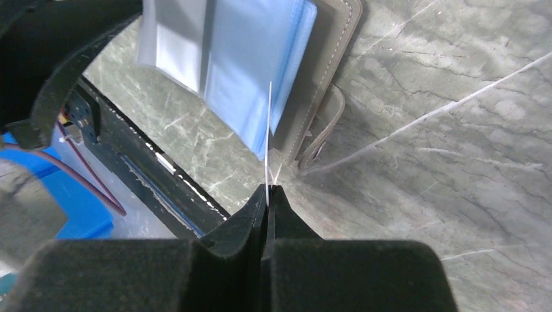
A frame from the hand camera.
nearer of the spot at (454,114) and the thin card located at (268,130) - the spot at (454,114)
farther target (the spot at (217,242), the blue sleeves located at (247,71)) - the blue sleeves located at (247,71)
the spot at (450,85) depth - 119 millimetres
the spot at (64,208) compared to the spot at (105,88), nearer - the spot at (105,88)
